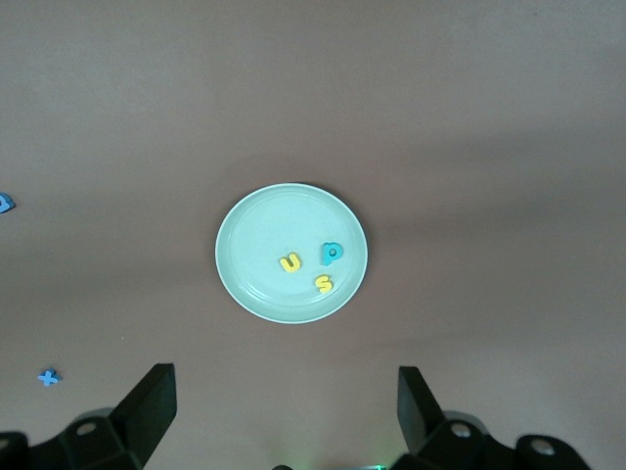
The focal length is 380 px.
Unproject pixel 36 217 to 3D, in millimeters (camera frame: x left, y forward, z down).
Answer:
(372, 500, -25)

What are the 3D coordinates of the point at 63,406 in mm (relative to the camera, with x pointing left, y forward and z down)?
(412, 613, 278)

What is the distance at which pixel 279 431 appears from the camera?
2.077 feet

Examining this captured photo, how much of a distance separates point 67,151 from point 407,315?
0.503m

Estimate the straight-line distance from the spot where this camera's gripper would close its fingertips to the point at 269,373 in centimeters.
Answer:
45.7

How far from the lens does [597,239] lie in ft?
1.674

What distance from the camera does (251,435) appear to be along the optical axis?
636mm

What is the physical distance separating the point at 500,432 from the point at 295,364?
0.371m

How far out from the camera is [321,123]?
1.502ft

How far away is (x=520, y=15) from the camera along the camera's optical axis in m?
0.418

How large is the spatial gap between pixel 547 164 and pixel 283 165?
33.4cm

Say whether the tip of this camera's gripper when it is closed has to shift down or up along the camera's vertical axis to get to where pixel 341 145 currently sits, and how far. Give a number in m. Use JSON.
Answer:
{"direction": "up", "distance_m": 0.172}

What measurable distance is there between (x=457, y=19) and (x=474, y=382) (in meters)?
0.515

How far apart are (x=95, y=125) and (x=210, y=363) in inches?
14.58

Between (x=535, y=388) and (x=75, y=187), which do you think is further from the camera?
(x=535, y=388)

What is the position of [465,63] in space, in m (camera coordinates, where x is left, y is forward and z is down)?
(-0.173, 0.435, -0.201)

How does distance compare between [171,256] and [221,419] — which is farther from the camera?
[221,419]

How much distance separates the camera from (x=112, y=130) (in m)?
0.461

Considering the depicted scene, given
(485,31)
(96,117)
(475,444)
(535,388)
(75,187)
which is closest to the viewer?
(475,444)

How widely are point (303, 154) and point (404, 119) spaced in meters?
0.129

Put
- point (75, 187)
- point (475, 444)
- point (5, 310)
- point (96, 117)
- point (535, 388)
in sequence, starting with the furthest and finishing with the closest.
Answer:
1. point (535, 388)
2. point (5, 310)
3. point (75, 187)
4. point (96, 117)
5. point (475, 444)

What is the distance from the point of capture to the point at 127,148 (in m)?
0.468

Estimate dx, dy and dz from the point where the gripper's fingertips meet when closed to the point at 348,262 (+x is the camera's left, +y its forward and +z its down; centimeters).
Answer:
(-5.6, 34.8, -2.4)

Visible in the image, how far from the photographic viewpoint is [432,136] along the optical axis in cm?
46.3

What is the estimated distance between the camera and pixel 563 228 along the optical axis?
0.505 m

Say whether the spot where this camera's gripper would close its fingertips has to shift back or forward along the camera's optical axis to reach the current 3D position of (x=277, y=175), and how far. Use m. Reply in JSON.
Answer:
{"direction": "forward", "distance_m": 0.316}

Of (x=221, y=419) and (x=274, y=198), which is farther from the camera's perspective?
(x=221, y=419)
